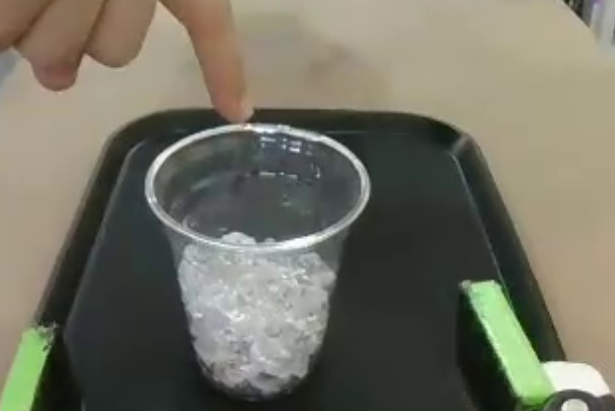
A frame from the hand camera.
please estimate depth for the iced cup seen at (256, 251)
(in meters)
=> 0.265 meters.
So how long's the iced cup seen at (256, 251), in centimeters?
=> 11.9 centimeters.
